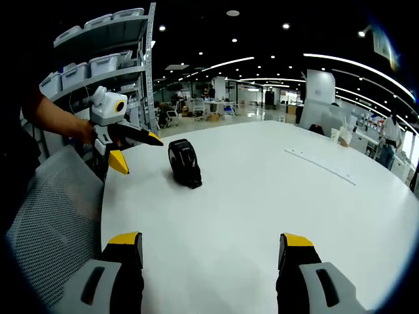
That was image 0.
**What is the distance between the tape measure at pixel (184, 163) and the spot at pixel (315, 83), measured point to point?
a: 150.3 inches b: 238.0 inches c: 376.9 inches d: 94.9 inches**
b

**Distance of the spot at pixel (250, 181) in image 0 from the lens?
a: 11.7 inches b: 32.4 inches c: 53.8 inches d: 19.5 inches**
a

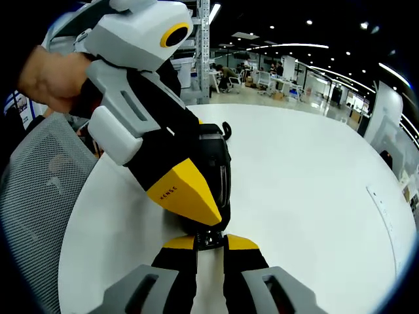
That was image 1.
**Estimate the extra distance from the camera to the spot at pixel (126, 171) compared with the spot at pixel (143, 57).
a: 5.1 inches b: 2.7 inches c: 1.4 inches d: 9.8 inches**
a

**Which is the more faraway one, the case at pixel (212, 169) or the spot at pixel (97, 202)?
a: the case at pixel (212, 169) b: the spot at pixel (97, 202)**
b

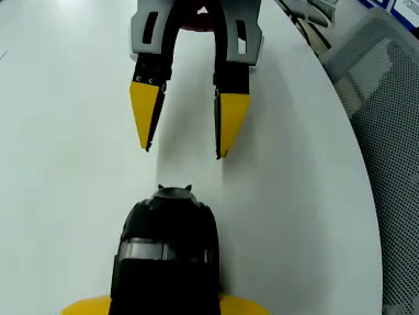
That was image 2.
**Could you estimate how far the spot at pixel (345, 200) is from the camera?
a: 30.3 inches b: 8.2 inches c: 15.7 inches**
b

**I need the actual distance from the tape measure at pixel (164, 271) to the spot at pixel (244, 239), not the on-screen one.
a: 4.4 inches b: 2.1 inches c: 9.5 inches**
a

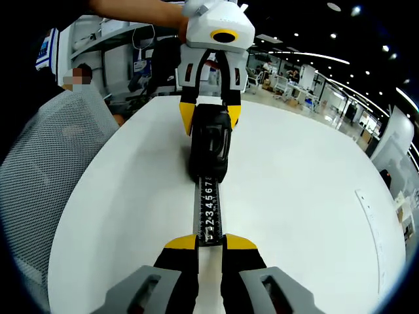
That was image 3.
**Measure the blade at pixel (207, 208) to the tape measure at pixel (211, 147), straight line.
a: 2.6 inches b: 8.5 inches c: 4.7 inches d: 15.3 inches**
a

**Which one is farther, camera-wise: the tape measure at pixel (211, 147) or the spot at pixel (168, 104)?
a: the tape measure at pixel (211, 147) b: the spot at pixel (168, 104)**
b

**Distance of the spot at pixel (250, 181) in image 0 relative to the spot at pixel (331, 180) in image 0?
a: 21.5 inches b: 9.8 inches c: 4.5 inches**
b

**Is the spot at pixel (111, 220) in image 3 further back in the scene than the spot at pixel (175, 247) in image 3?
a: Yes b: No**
a

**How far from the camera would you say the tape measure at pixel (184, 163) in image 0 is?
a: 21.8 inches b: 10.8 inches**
b

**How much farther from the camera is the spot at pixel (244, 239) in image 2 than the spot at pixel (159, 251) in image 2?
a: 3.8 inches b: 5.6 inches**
a

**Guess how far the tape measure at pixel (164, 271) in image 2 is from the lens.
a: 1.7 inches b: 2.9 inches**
b

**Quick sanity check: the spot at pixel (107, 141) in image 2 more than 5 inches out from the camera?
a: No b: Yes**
b

